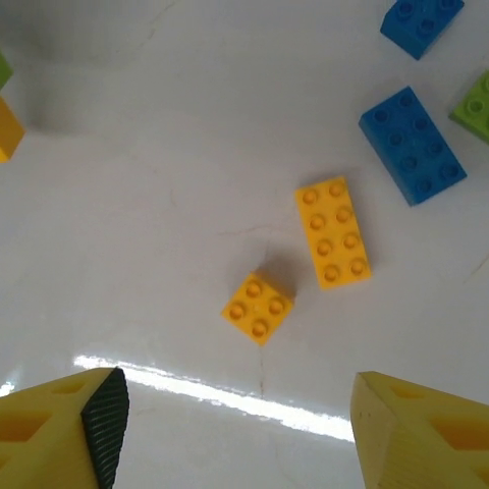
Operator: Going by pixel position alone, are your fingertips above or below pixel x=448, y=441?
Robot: The fingertips appear above pixel x=448, y=441 in the picture.
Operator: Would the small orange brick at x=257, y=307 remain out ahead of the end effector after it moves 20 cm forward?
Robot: no
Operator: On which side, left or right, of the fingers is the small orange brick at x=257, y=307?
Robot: The answer is right.
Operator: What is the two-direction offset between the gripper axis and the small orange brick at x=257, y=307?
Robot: Go 1.2 cm right and 6.4 cm down.
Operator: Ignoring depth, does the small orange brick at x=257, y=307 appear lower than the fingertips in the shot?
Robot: No.
